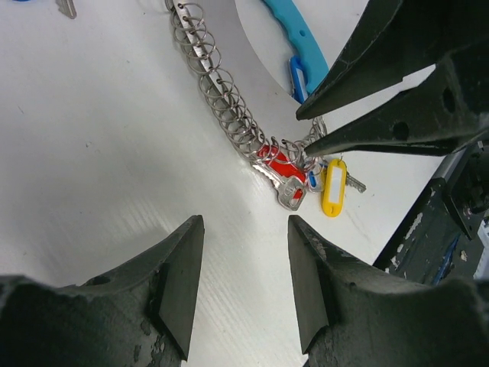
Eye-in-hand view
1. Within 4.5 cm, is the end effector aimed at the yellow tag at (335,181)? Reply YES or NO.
NO.
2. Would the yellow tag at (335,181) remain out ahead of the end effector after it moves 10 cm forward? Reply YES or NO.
NO.
